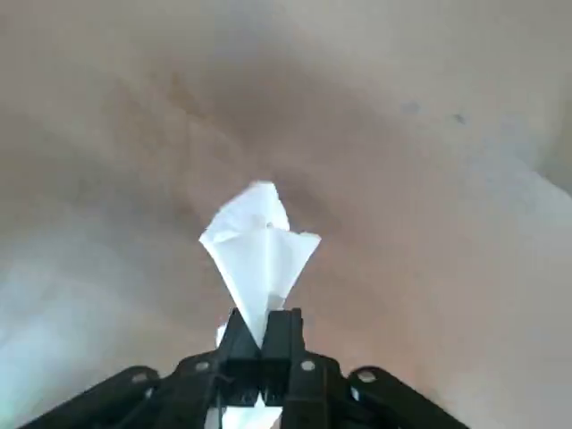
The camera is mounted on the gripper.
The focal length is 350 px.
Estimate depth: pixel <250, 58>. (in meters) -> 0.215 m
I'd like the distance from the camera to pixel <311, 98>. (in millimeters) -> 227 mm
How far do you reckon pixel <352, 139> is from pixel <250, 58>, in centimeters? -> 8.6 cm
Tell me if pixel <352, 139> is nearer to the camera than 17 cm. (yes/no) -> No
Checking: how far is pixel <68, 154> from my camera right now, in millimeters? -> 247 mm
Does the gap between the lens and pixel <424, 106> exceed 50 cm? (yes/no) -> No
